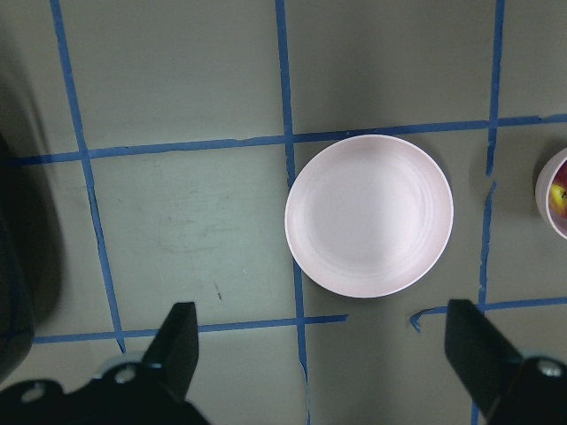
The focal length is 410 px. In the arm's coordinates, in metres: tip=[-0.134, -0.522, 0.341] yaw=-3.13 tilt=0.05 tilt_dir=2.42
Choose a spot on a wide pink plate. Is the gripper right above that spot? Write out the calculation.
Wide pink plate: pixel (368, 208)
Where the gripper would land: (296, 178)
Offset right in the picture ~ 0.088 m
Offset up in the picture ~ -0.042 m
Picture right, in the arm's axes = (cos(yaw), sin(yaw)) = (cos(-3.13), sin(-3.13)) = (-1.000, -0.012)
Picture up, in the arm's axes = (-sin(yaw), cos(yaw)) = (0.012, -1.000)
Move = offset right * picture right + offset up * picture up = 0.088 * (-1.000, -0.012) + (-0.042) * (0.012, -1.000) = (-0.089, 0.041) m
Target = tip + move = (-0.134, -0.522) + (-0.089, 0.041) = (-0.223, -0.481) m
Length of the move = sqrt((-0.089)**2 + 0.041**2) = 0.098 m
Lined up (within 0.02 m)? 0.098 >= 0.02, so no
